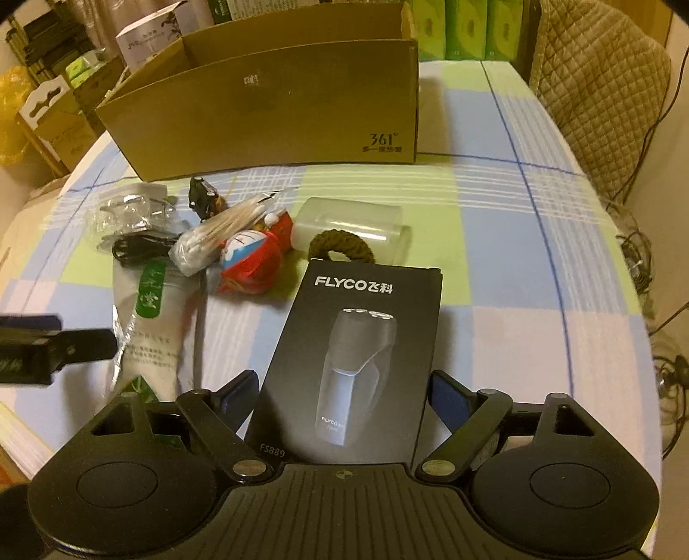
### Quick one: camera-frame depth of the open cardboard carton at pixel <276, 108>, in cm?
24.3 centimetres

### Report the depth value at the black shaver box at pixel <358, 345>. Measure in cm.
13.3 centimetres

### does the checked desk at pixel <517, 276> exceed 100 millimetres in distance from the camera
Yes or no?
yes

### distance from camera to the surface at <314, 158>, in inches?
11.6 inches

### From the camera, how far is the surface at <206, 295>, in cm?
23.9 centimetres

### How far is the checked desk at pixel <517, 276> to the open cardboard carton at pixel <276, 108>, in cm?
24.3 centimetres

